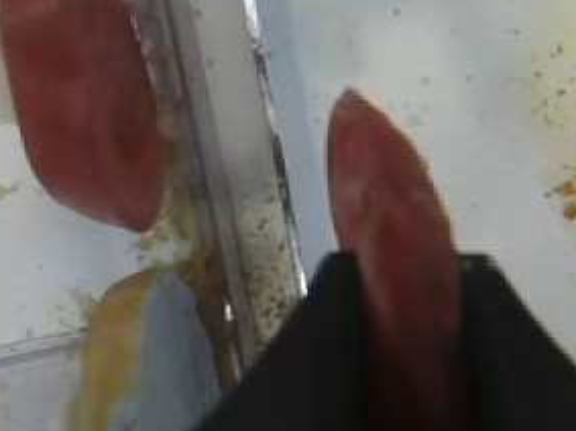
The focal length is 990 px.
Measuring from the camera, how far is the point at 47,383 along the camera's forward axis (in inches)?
12.25

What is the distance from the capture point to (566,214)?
11.61 inches

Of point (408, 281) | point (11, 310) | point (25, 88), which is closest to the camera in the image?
point (408, 281)

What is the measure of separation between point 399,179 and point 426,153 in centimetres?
18.1

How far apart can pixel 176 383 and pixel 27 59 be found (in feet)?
0.266

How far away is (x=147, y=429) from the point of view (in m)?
0.227

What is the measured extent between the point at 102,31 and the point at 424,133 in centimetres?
10.3

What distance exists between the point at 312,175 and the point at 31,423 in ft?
0.359

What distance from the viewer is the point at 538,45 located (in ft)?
0.938

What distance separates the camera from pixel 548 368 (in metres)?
0.088

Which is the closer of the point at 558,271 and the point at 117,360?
the point at 117,360

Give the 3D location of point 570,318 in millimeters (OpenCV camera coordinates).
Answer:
(86, 31, 301)

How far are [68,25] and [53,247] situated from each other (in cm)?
10.3

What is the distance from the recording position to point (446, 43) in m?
0.287

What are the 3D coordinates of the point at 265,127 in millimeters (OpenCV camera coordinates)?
(-7, -26, 295)

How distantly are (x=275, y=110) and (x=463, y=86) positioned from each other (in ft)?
0.183

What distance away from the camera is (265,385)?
0.291 ft

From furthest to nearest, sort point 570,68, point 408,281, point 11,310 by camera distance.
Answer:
point 11,310 > point 570,68 > point 408,281

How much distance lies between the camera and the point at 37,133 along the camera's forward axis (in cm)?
22.1

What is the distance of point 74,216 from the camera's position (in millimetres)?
302

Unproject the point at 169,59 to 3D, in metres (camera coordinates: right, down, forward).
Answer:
(-0.034, -0.045, 0.292)

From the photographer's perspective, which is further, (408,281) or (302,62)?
(302,62)

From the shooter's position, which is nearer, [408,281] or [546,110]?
[408,281]
